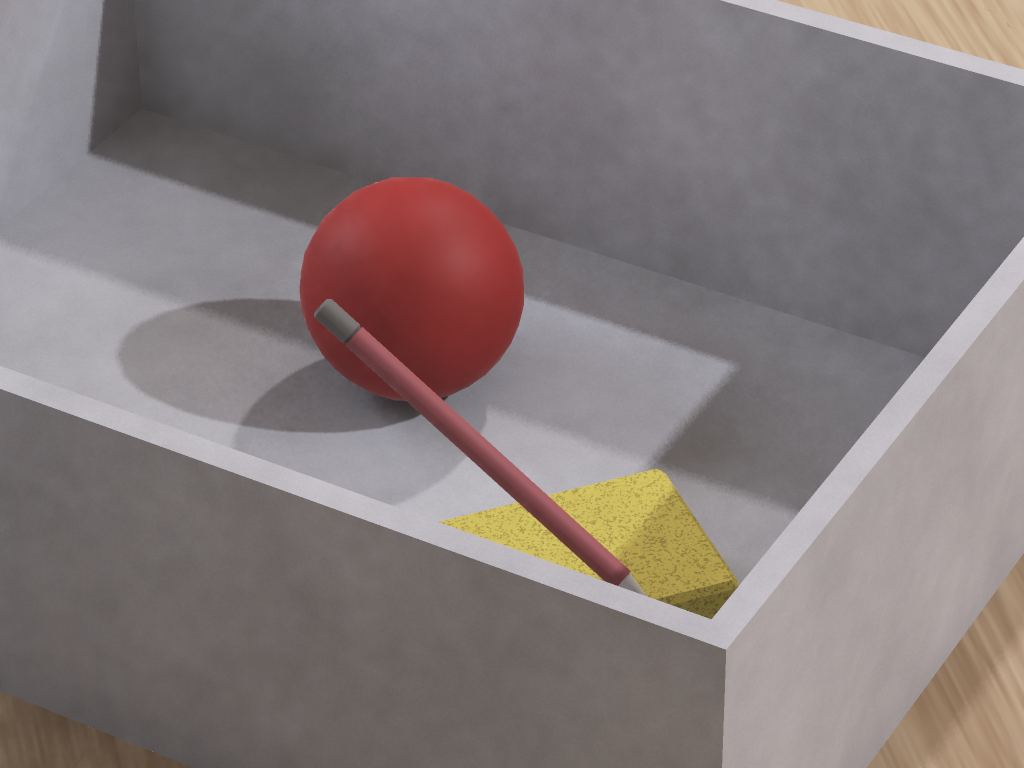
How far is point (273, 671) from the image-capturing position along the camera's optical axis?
1.099 m

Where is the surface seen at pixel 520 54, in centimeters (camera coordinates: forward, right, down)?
(131.9, 0.3, -11.4)

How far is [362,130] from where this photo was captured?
137.7cm

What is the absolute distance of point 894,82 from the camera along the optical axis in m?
1.244

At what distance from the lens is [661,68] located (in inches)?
50.82

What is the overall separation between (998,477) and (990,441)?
0.073ft

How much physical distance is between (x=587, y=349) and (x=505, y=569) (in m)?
0.286

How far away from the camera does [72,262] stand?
1.348 metres

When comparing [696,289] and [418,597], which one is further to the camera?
[696,289]

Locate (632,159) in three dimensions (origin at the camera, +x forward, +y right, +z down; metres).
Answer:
(1.319, 0.042, -0.077)

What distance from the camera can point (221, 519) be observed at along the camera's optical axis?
107.4cm

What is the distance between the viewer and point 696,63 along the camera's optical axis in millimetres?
1282

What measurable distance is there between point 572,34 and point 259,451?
180 mm

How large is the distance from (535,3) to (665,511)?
0.695 feet

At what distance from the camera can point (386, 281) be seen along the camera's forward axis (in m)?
1.233

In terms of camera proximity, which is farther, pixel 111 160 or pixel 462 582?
pixel 111 160

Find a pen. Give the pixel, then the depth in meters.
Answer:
(475, 446), 1.144 meters
